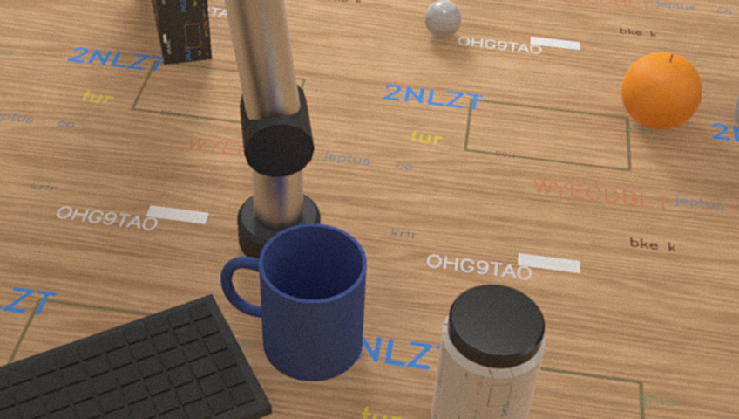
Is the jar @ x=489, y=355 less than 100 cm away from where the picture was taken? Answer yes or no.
Yes.
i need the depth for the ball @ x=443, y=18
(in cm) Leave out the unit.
119.2
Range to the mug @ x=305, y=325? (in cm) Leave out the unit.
81.8
